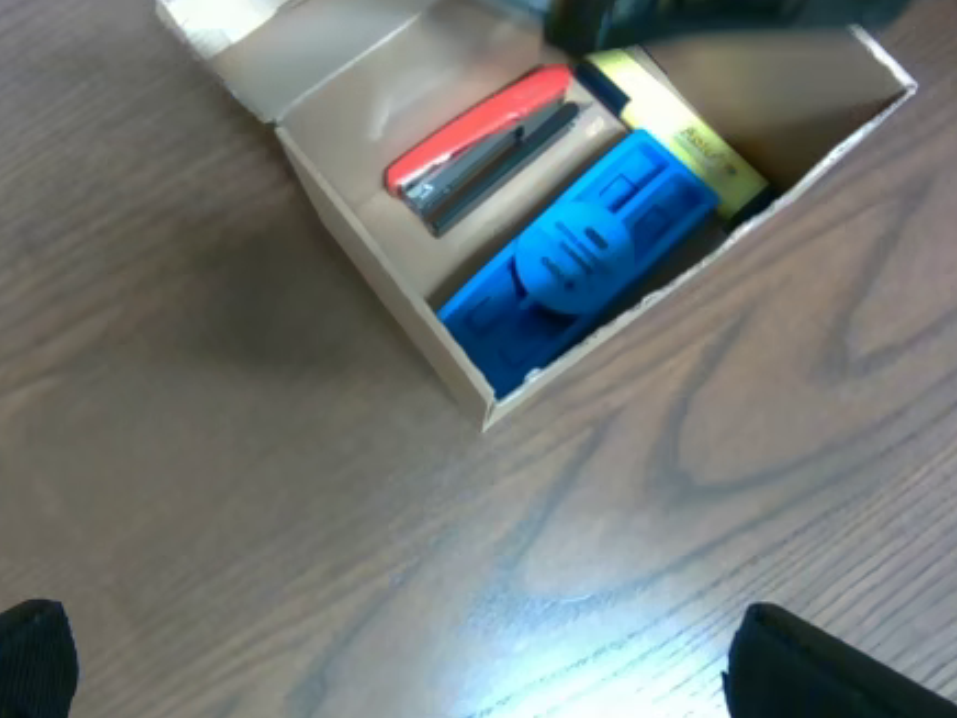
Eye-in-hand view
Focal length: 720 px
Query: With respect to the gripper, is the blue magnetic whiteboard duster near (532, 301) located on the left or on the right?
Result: right
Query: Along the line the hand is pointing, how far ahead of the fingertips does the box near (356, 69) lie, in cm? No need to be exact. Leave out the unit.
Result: 26
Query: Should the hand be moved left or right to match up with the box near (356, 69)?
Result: left
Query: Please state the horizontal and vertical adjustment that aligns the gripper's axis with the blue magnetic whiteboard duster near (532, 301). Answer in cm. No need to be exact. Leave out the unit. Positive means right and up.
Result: 6, -3
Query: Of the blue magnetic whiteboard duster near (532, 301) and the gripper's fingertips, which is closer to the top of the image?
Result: the blue magnetic whiteboard duster near (532, 301)
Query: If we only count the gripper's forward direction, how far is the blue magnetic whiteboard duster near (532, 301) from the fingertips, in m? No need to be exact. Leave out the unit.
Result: 0.24
